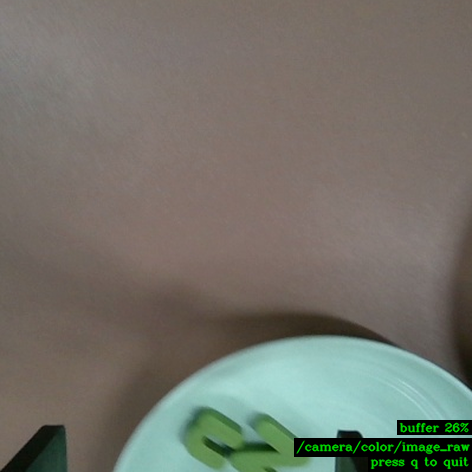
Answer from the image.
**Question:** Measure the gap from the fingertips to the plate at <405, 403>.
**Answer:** 11.1 cm.

